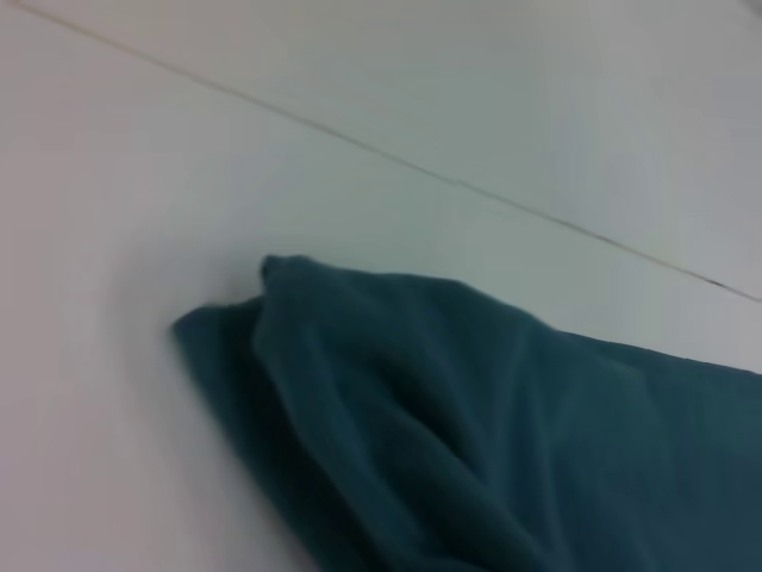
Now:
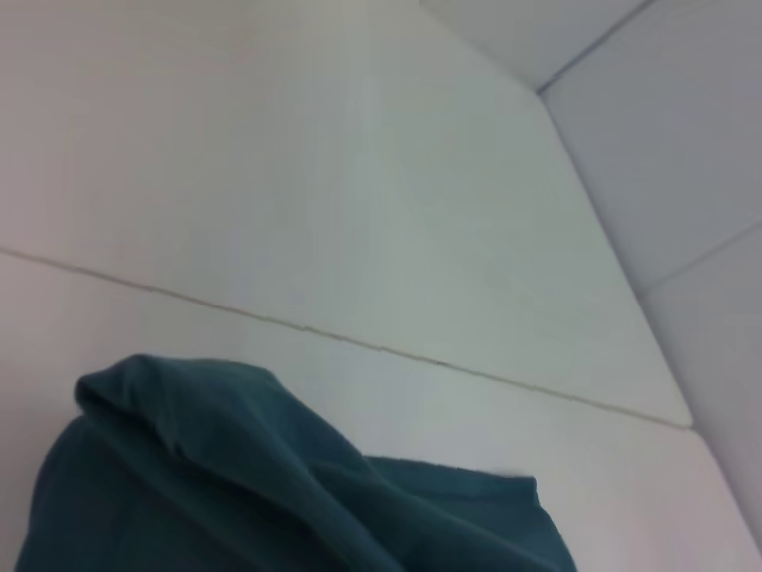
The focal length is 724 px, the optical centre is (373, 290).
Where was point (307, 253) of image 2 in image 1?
[559, 146]
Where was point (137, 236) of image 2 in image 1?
[386, 106]
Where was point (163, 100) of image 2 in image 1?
out of view
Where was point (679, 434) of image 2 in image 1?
out of view
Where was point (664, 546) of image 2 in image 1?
out of view
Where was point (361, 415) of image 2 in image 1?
[643, 326]
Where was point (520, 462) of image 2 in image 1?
out of view
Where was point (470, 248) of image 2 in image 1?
[727, 165]
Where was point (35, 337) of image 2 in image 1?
[298, 193]
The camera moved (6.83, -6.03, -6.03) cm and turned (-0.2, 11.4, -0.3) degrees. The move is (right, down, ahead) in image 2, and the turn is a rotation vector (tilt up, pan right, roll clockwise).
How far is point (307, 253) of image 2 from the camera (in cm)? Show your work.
In image 1: (559, 146)
Lens distortion: small
With the camera's turn undone = (559, 146) rotated by (0.2, -11.4, 0.3) degrees = (412, 148)
Shift in x = 412 − 307 = 105 px
Pixels from centre = 412 − 373 = 39 px
Depth = (focal length × move right − pixels from centre × move ahead) ÷ shift = (724 × 6.83 − 39 × (-6.03)) ÷ 105 = (4944.92 − (-235.17)) ÷ 105 = 5180.09 ÷ 105 = 49.3 cm
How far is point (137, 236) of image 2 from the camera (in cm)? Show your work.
In image 1: (386, 106)
Lens distortion: small
With the camera's turn undone = (386, 106) rotated by (0.2, -11.4, 0.3) degrees = (241, 100)
Shift in y = 100 − 236 = -136 px
Pixels from centre = 100 − 290 = -190 px
Depth = (focal length × move down − pixels from centre × move ahead) ÷ shift = (724 × (-6.03) − (-190) × (-6.03)) ÷ (-136) = (-4365.72 − 1145.7) ÷ (-136) = -5511.42 ÷ (-136) = 40.5 cm
